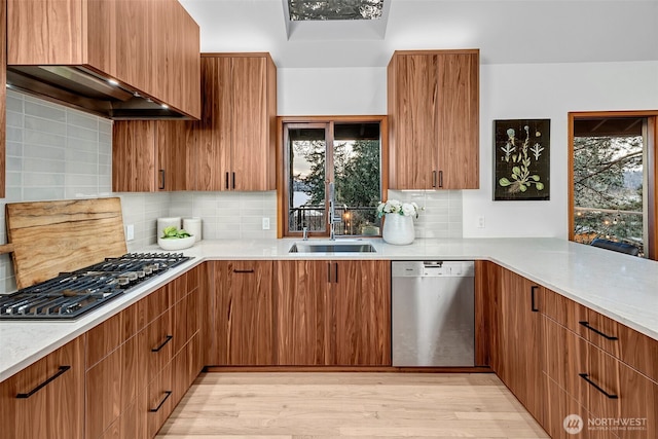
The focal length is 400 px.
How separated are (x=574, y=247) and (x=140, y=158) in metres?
3.28

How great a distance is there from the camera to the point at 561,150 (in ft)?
11.5

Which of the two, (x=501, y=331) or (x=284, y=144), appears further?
(x=284, y=144)

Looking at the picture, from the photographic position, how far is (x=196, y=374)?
105 inches

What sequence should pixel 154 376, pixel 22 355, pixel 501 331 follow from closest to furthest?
pixel 22 355, pixel 154 376, pixel 501 331

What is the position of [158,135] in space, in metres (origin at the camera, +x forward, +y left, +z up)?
(2.89, 1.24, 0.62)

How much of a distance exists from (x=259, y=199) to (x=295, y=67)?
4.04ft

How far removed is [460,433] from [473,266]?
1108 mm

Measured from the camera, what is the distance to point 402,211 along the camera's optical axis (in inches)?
129

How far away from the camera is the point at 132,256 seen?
2.58 meters

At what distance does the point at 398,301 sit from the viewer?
2.84 m

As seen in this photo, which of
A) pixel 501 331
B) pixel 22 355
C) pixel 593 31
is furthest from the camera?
pixel 593 31

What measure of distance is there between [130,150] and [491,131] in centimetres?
296

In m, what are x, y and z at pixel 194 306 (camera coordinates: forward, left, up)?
(2.63, 0.89, -0.58)

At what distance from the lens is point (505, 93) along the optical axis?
351 centimetres

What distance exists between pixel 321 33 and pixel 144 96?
164 cm

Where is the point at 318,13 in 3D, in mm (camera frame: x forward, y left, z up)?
(3096, 85, 1611)

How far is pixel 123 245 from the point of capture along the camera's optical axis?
274 centimetres

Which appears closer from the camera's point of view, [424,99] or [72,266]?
[72,266]

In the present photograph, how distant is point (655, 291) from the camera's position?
1737mm

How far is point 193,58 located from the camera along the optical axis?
8.95 ft

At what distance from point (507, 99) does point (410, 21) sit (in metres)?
1.18

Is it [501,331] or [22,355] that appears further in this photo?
[501,331]
